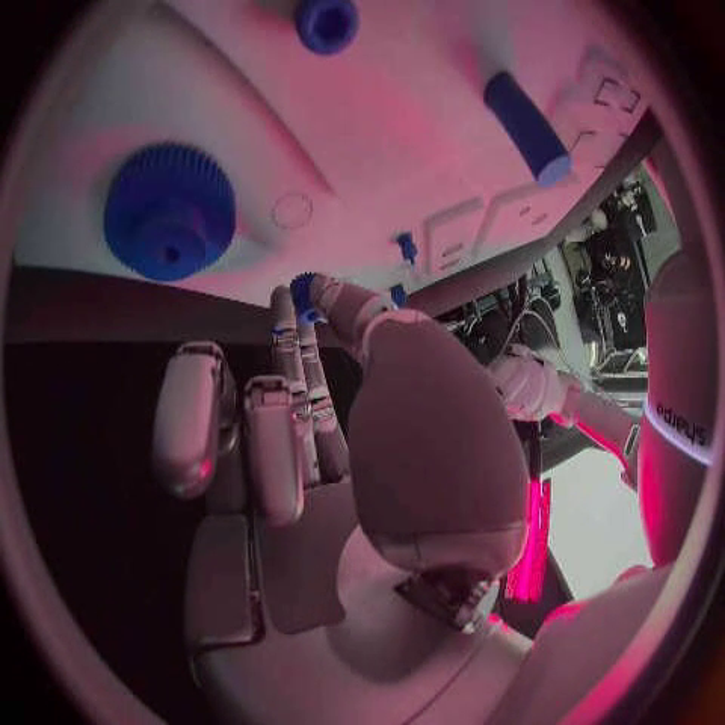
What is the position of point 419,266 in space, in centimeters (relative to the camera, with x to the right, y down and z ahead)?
(7.6, -9.4, 23.2)

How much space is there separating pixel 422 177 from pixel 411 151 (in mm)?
24

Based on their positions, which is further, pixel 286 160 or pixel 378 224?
pixel 378 224

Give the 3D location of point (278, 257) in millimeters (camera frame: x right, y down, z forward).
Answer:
(-56, -60, 133)

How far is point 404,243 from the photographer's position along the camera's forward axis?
0.16 meters

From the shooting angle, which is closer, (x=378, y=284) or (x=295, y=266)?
(x=295, y=266)

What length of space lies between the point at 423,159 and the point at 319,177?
57mm

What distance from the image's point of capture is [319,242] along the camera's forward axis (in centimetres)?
13.6

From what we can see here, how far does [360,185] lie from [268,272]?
8.7 centimetres

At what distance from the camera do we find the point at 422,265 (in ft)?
0.76

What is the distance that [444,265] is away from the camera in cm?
22.8

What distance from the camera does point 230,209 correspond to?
6.8 cm

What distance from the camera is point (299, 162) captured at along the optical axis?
0.07 metres

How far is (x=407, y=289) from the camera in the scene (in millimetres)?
295

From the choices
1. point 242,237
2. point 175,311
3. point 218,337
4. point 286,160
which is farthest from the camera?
point 218,337

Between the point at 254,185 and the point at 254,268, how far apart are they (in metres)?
0.06

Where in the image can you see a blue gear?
[169, 209]

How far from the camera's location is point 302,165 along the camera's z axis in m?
0.08
